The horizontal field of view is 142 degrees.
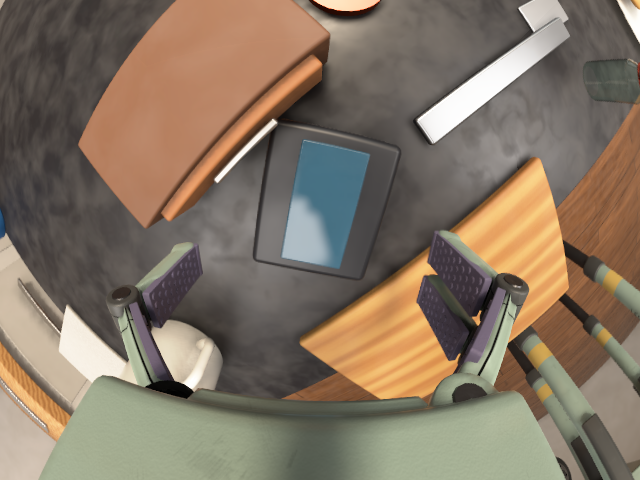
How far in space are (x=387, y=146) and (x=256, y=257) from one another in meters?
0.137

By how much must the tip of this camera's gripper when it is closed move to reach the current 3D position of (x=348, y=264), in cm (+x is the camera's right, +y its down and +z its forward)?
(2.7, 0.8, 8.4)

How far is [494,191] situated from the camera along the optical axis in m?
0.207

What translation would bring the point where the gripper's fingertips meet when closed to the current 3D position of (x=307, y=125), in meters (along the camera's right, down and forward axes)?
(-0.005, -0.094, 0.042)

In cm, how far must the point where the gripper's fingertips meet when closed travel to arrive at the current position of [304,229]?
7.2

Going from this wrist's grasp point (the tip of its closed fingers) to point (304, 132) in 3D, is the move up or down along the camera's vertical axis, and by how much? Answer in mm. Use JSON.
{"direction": "up", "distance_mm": 89}

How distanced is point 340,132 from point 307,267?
0.365 feet

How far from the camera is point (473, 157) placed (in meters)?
0.195

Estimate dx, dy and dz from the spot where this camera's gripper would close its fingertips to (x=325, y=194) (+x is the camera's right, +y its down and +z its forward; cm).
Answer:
(0.8, -4.6, 5.7)

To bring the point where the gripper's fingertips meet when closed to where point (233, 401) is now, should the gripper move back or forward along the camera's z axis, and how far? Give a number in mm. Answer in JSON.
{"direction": "back", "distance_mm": 92}

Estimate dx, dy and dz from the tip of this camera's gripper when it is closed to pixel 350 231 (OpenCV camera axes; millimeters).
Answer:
(28, -19, 72)

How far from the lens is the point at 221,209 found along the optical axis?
21.5 centimetres

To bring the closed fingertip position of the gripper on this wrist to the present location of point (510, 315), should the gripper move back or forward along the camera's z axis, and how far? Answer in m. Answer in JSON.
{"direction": "back", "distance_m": 0.065}

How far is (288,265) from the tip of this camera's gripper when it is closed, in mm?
88

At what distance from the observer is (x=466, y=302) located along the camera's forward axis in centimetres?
9.0

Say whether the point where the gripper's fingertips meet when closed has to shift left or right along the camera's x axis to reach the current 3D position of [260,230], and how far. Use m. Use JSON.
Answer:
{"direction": "left", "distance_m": 0.044}

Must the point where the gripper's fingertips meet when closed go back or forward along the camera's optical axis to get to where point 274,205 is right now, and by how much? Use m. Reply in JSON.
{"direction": "forward", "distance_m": 0.064}

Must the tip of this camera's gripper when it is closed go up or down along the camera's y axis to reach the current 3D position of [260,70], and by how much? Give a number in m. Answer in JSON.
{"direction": "up", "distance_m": 0.108}

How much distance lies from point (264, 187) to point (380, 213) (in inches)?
3.60

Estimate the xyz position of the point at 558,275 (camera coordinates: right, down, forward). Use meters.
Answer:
(0.311, 0.046, 0.231)
